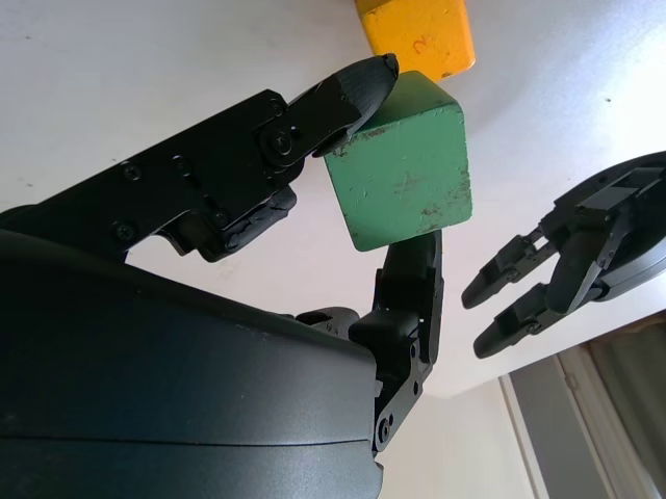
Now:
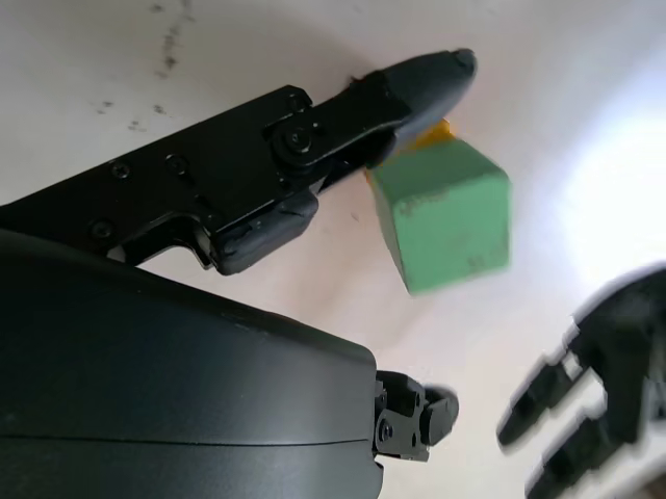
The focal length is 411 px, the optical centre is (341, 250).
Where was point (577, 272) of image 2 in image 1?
[571, 153]
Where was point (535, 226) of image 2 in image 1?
[540, 99]
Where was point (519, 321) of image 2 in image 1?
[505, 195]
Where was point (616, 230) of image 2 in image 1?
[623, 112]
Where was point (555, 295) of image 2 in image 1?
[545, 173]
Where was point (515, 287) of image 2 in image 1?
[507, 160]
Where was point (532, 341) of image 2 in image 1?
[513, 215]
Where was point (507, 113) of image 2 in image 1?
out of view
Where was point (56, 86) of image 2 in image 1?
out of view
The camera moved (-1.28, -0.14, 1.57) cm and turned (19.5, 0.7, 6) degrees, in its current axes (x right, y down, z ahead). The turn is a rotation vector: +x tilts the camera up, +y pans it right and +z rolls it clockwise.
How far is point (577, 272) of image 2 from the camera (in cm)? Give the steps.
Match in image 1: (571, 153)
Lens distortion: small
Corrected for the turn = (571, 153) rotated by (-19.5, -0.7, -6) degrees = (554, 272)
Disparity in x = 554 − 577 = -23 px
Pixels from centre = 554 − 341 = 213 px
Depth = (focal length × move right − pixels from centre × move ahead) / disparity = (411 × (-1.28) − 213 × 1.57) / (-23) = (-526.08 − 334.41) / (-23) = -860.49 / (-23) = 37.4 cm
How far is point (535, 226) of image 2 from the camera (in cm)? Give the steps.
Match in image 1: (540, 99)
Lens distortion: small
Corrected for the turn = (540, 99) rotated by (-19.5, -0.7, -6) degrees = (512, 227)
Disparity in x = 512 − 535 = -23 px
Pixels from centre = 512 − 341 = 171 px
Depth = (focal length × move right − pixels from centre × move ahead) / disparity = (411 × (-1.28) − 171 × 1.57) / (-23) = (-526.08 − 268.47) / (-23) = -794.55 / (-23) = 34.5 cm
